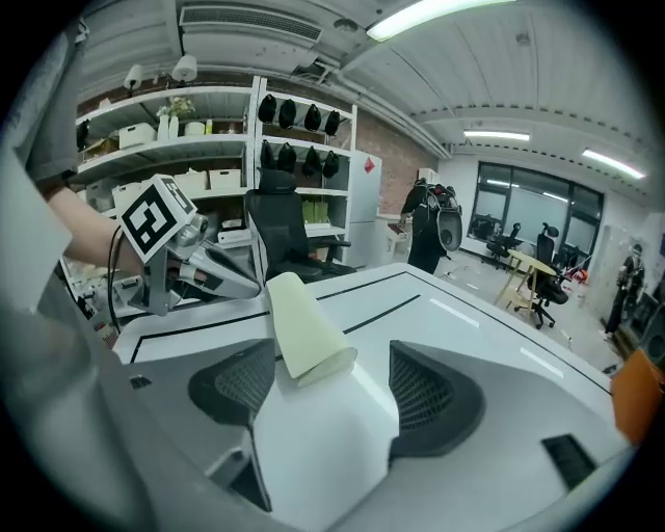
what is distance of the case near <301, 334> to the camera
143mm
What distance separates the spot at <228, 258> from the camera?
207mm
Camera-to-spot at <357, 286> range?
287mm
From the camera, how far is the spot at <257, 324>?
184mm
In terms of distance to the camera, which is greater: the spot at <213, 326> or the spot at <398, 192>?
the spot at <398, 192>
From the camera's viewpoint, is the spot at <406, 176> closer in than the spot at <323, 333>?
no
Find the real distance, not the image one, between the spot at <398, 192> and the spot at <323, 333>.
3515mm
